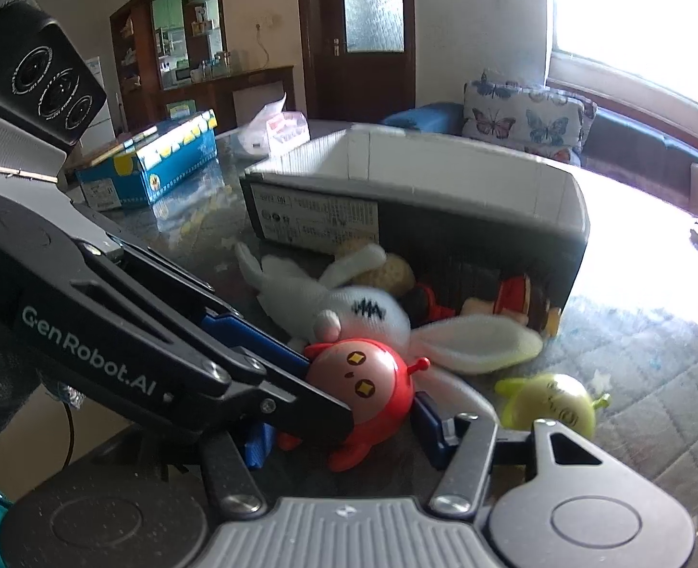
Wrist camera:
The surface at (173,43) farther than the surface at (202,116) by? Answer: about 275.9cm
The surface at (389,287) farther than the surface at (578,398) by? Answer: about 8.6cm
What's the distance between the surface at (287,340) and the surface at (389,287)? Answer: about 7.5cm
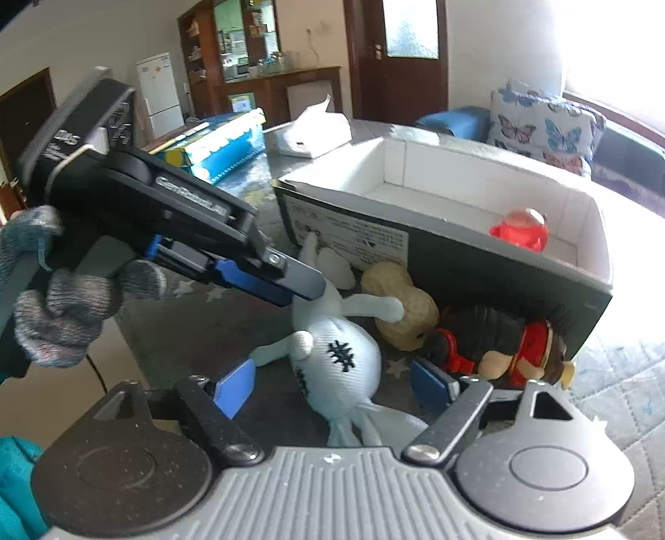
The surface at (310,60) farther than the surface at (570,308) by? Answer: about 206.2cm
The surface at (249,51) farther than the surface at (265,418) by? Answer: about 248.1cm
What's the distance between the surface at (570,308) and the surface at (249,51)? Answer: about 384.6cm
